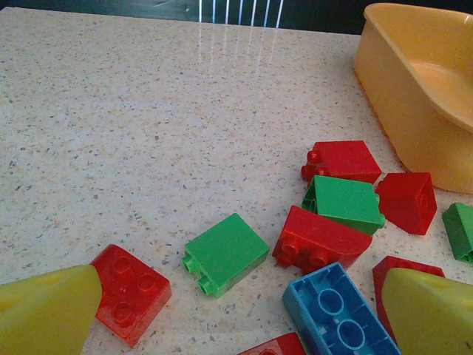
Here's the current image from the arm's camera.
[request] Looking at this frame, should the TCP go left to align with the blue brick at (336, 314)? True or false?
[reply] false
[request] how much do i slide the jaws over and up or down so they're lined up on the red brick at (131, 292)
Report lengths in meters. Answer in a sentence.
[reply] In the wrist camera view, aligning the jaws with the red brick at (131, 292) takes a move of 0.052 meters to the left and 0.038 meters down.
[request] Tell me how much farther the gripper must advance to line up with the blue brick at (336, 314). Report lengths in meters. Answer in a sentence.
[reply] Depth-wise, along the approach, the blue brick at (336, 314) lies in front of the fingers by 0.026 meters.
[request] How much space is there between your fingertips and the green brick at (225, 254)? Report lengths in meters. Answer in a sentence.
[reply] Measured from the fingertips, the green brick at (225, 254) is 0.068 meters away.
[request] Homework: in the wrist camera image, how far above or below the gripper axis is the blue brick at (336, 314)? Report lengths in meters. Answer in a sentence.
[reply] In the tool frame, the up-or-down offset from the tool line to the blue brick at (336, 314) is 0.048 meters down.
[request] How far is it, along the gripper's heading, from the fingertips to the red brick at (131, 292)? Report lengths in meters. Answer in a sentence.
[reply] Along the tool axis, the red brick at (131, 292) sits beyond the tool tip by 0.028 meters.
